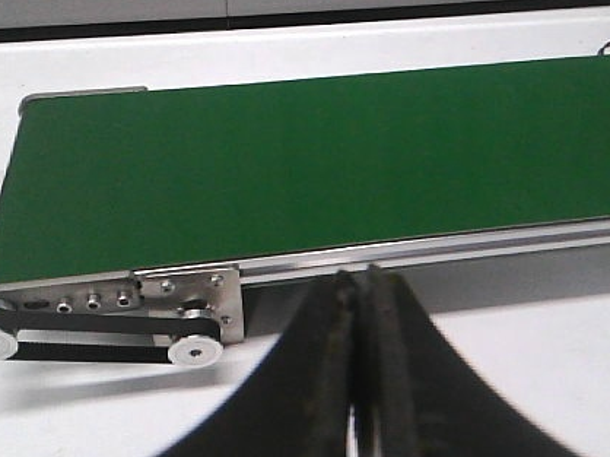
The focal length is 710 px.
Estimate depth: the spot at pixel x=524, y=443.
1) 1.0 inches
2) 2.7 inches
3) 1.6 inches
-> 2
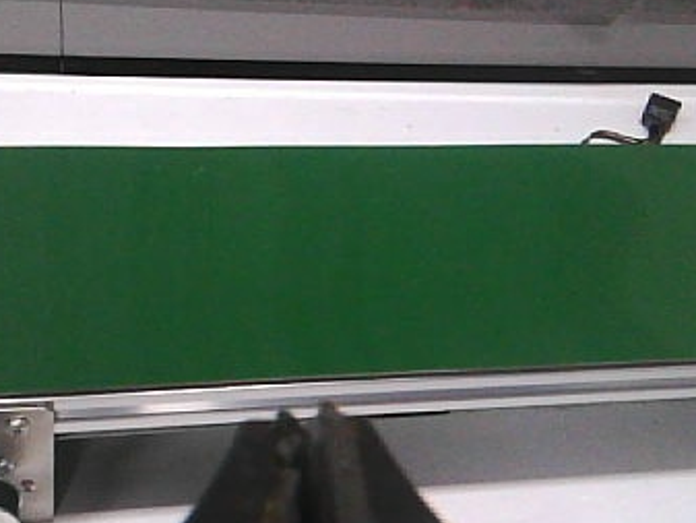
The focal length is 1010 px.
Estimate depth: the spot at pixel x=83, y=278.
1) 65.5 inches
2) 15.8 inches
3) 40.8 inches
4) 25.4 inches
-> 2
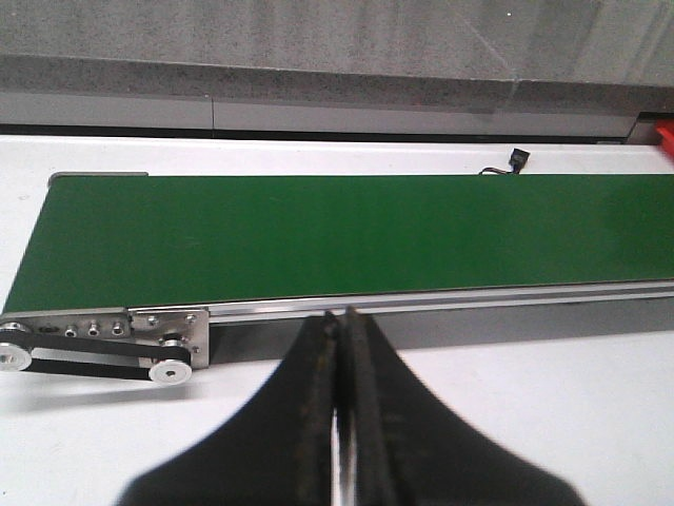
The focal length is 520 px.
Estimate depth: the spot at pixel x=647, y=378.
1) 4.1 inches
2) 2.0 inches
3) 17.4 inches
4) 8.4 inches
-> 3
